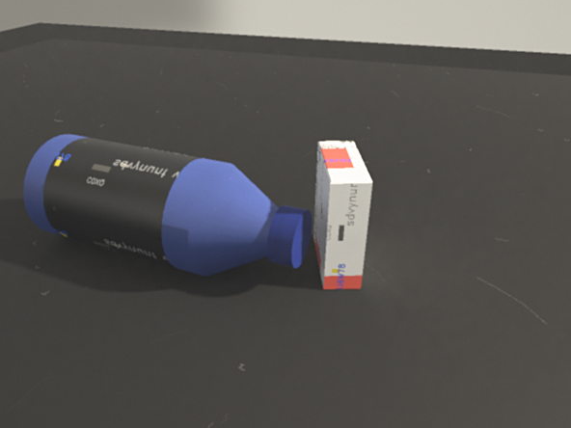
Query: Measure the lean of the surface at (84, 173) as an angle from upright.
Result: 51 degrees
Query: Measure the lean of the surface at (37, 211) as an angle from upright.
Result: 2 degrees
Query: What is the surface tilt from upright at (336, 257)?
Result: 0 degrees
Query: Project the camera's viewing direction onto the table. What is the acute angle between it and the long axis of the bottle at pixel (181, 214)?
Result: 68 degrees
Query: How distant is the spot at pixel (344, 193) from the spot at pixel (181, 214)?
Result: 8 cm
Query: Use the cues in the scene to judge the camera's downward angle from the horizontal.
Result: 31 degrees
